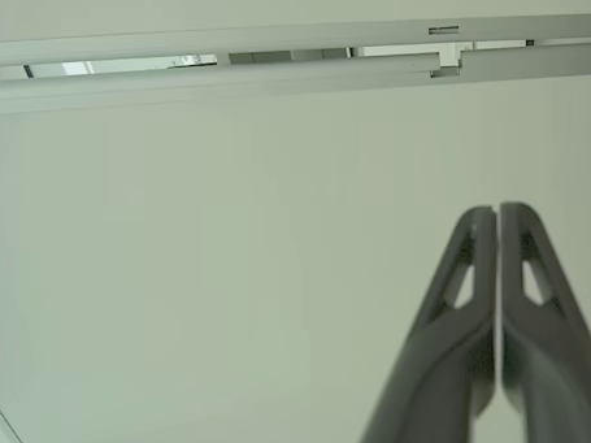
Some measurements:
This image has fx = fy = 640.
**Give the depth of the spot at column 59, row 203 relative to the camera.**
37.2 inches

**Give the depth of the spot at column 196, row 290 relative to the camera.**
39.7 inches

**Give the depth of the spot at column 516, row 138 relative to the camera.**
30.6 inches

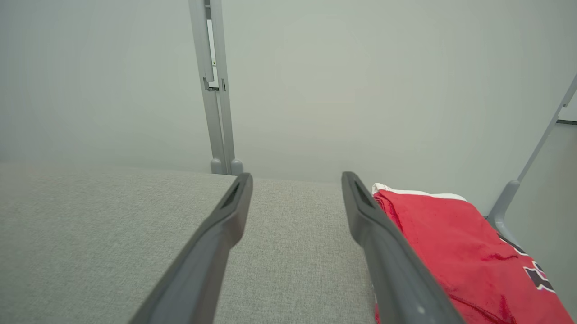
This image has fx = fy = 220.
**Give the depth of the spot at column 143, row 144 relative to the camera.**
29.9 inches

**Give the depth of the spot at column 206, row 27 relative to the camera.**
22.7 inches

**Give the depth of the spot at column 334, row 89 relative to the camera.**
24.5 inches

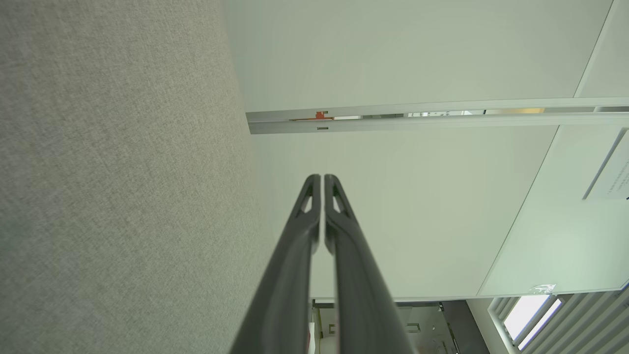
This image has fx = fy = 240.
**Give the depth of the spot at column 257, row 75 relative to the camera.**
26.8 inches

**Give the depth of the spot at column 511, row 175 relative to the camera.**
32.0 inches

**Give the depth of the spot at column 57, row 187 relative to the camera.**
4.8 inches

